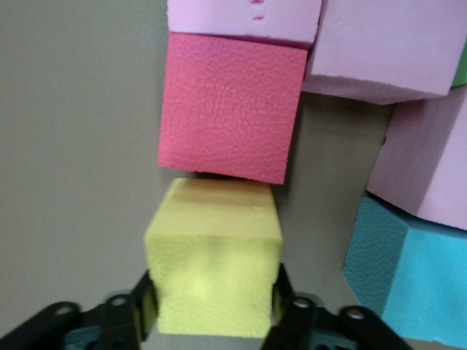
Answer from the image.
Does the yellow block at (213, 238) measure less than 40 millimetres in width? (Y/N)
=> N
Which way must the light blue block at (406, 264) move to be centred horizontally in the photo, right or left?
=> left
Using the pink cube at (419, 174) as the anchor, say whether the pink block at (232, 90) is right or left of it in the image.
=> left
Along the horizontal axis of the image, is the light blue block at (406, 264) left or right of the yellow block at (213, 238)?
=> right
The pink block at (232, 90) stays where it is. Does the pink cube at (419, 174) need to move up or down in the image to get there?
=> up
